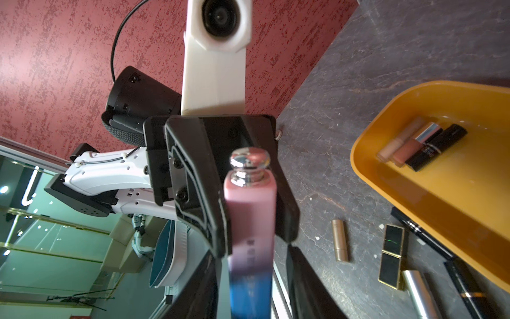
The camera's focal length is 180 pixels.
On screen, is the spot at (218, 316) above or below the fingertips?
Below.

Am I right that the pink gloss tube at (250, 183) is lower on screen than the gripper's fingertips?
No.

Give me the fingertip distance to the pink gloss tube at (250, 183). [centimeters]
Roughly 4.8 cm.

